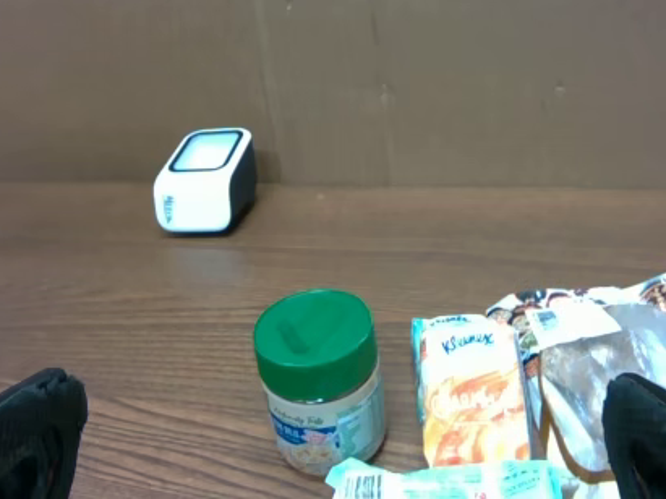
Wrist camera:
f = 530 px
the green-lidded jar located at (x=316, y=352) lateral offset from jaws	0.8 in left
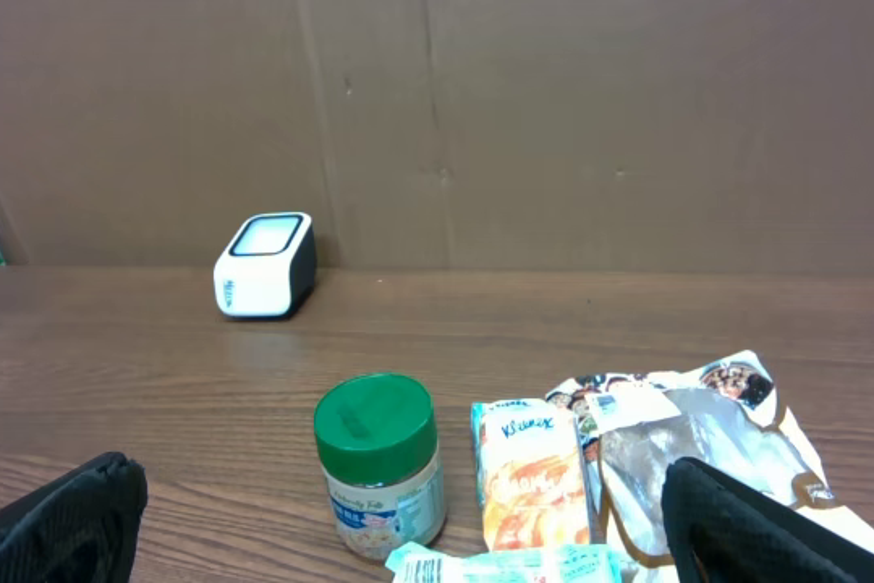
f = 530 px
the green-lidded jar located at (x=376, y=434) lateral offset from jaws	0.8 in left
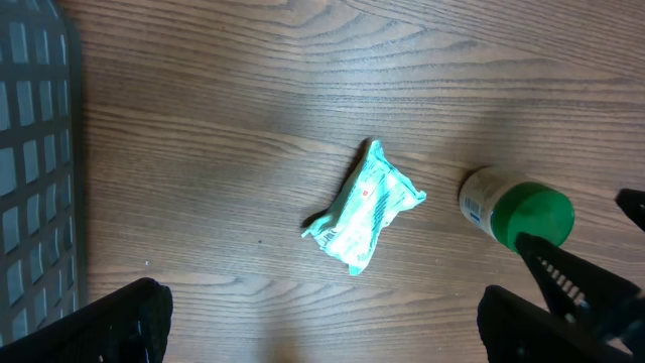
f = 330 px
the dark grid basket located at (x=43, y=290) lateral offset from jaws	8.0 in left
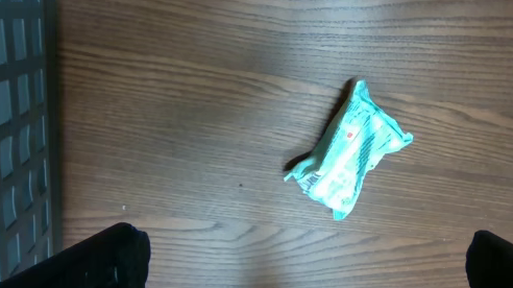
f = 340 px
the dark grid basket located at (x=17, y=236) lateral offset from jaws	8.0 in left
